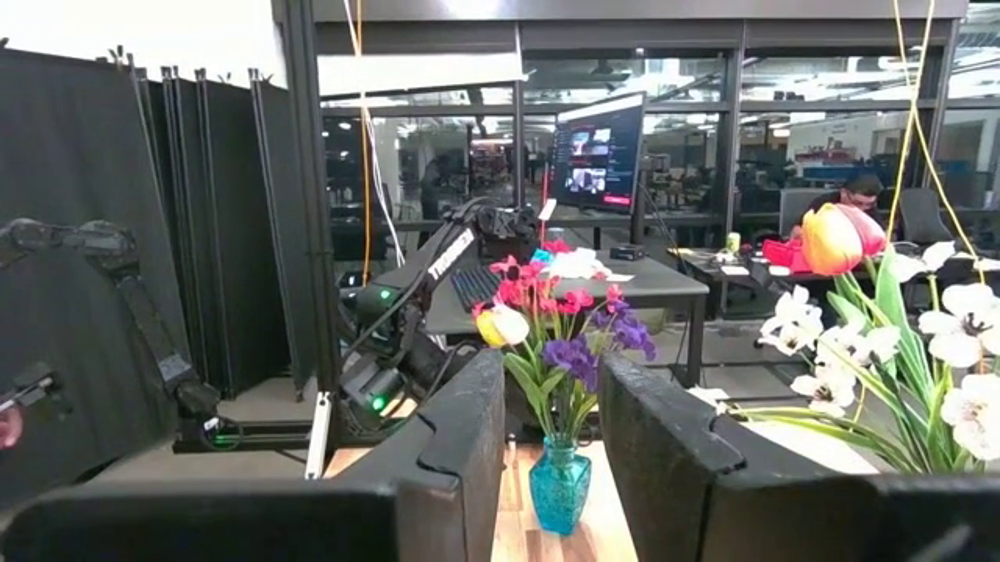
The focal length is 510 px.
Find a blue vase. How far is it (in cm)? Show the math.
Position in the image: (560, 470)
Opposite edges: (529, 480), (586, 493)
Apparent size = sqrt((586 - 529)^2 + (493 - 480)^2) = 58 px
Real size: about 7.6 cm
Depth = focal length * real size / apparent size = 510 * 7.6 / 58 = 66.8 cm
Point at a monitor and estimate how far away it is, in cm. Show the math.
Position in the image: (599, 130)
Opposite edges: (591, 206), (601, 102)
Apparent size = sqrt((601 - 591)^2 + (206 - 102)^2) = 104 px
Real size: about 29.5 cm
Depth = focal length * real size / apparent size = 510 * 29.5 / 104 = 144.7 cm
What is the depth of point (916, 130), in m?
3.518
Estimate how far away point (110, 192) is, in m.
2.033
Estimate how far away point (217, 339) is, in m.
2.595
